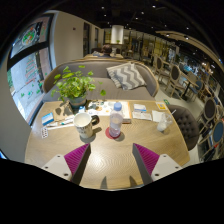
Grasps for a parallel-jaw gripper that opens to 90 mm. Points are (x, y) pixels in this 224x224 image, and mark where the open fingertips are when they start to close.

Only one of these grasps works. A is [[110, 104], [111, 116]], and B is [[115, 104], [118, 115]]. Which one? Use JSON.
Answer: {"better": "B", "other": "slips"}

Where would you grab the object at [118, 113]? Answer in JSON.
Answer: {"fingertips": [[110, 110], [123, 112]]}

